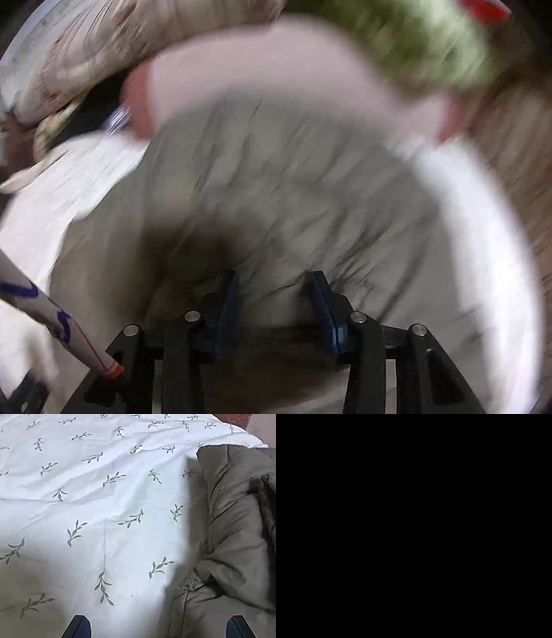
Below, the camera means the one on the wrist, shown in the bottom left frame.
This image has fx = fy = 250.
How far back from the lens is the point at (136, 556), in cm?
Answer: 20.1 centimetres, roughly.
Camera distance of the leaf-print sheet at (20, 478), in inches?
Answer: 9.1 inches, roughly.
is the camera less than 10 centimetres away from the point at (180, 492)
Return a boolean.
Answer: False
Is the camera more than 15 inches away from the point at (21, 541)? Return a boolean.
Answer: False
